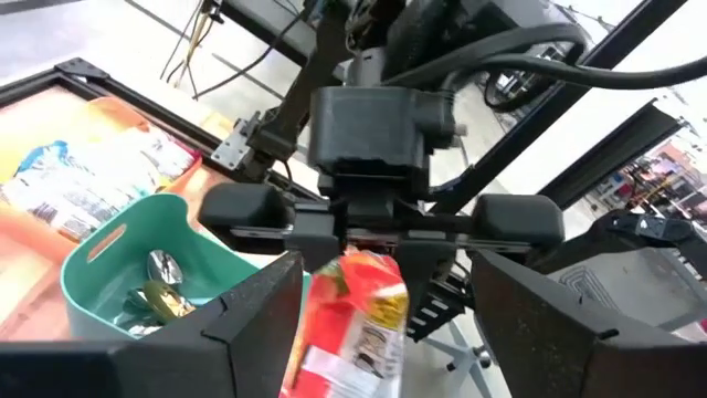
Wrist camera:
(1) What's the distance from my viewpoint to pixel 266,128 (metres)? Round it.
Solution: 0.65m
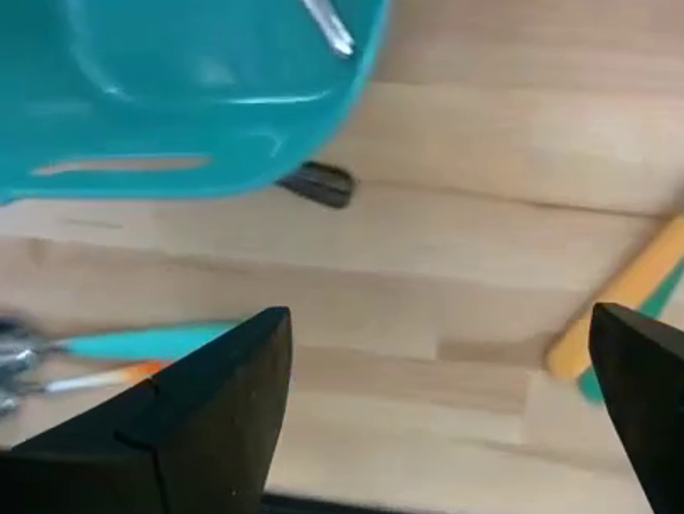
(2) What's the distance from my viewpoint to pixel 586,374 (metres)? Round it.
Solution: 0.26m
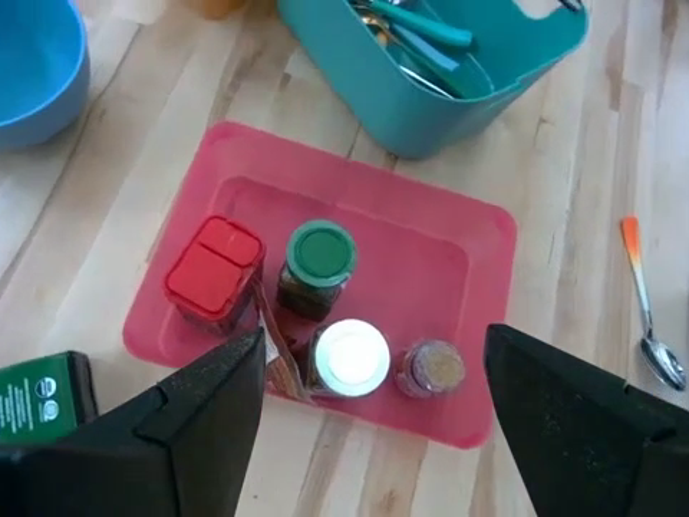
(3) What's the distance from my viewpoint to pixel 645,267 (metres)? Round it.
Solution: 0.46m
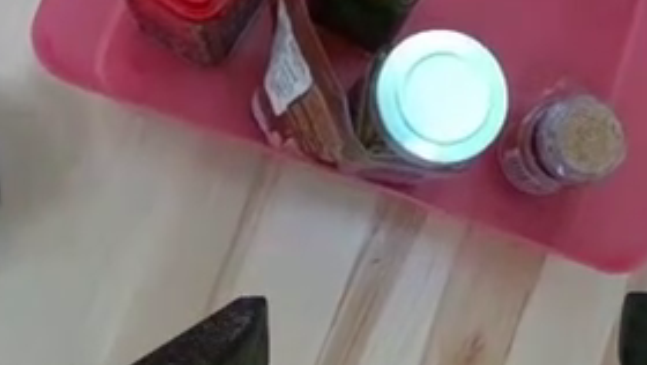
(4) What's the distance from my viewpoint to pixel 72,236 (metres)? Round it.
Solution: 0.33m
